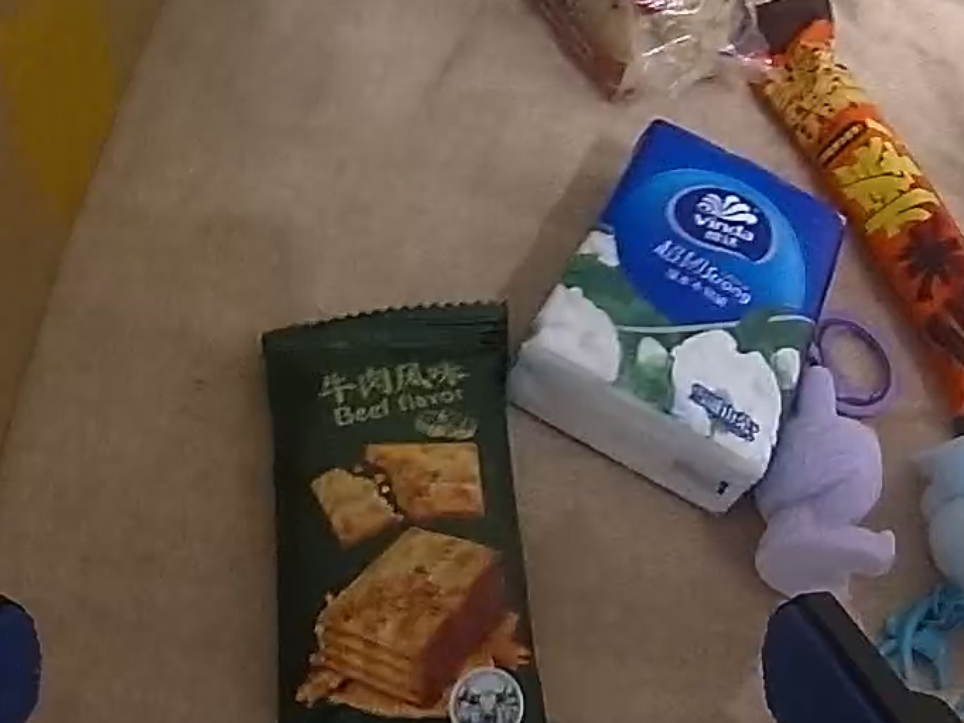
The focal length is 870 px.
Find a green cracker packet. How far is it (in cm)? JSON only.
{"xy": [410, 686], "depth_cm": 13.6}
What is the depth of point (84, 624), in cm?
15.2
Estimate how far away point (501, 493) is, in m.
0.156
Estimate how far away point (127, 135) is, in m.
0.214
